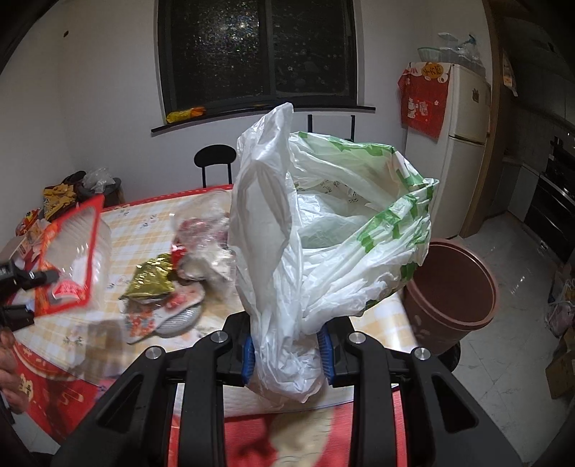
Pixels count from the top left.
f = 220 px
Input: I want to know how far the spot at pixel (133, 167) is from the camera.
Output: 120.6 cm
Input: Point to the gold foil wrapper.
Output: (153, 278)
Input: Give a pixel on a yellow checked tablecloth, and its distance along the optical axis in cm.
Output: yellow checked tablecloth not visible
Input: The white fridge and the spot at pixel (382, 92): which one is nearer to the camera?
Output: the white fridge
